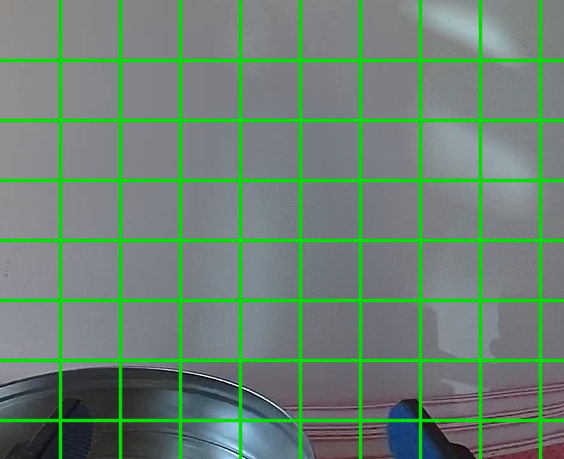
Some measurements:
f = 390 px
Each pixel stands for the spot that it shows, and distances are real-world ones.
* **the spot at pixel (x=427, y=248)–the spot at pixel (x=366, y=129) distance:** 4.7 inches
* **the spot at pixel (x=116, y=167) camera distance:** 13.5 inches
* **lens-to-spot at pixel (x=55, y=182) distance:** 13.6 inches
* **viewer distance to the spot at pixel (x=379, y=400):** 13.9 inches
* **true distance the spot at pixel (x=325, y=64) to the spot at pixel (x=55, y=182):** 11.1 inches
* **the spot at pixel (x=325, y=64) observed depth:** 13.3 inches
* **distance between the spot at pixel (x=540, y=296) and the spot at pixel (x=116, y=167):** 17.4 inches
